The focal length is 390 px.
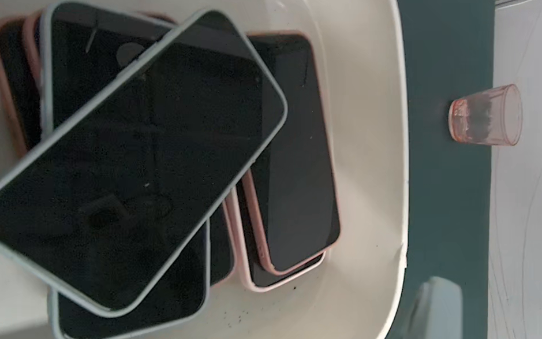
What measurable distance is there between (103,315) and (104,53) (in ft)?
0.369

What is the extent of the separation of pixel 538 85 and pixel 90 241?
26.04 inches

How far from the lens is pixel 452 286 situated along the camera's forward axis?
109mm

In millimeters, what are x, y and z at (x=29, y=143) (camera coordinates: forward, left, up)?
(209, 105, 9)

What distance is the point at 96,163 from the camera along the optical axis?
7.87 inches

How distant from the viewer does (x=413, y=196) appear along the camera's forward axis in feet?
1.431

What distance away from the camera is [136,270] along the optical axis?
0.681 ft

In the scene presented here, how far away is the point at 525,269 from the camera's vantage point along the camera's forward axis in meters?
0.575

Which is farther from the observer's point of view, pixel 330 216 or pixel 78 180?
pixel 330 216

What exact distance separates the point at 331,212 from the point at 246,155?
92 mm

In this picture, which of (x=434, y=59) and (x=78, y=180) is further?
(x=434, y=59)

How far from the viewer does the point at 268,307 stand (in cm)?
29.9

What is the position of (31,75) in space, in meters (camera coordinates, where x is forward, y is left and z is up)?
(0.208, 0.102, 0.038)

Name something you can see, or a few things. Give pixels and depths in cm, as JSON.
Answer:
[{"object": "pink cup", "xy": [486, 115], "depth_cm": 44.5}]

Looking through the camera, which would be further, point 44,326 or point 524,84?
point 524,84

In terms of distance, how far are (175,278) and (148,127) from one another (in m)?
0.074

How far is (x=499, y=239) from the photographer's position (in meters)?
0.611

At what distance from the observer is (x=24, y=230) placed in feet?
0.599
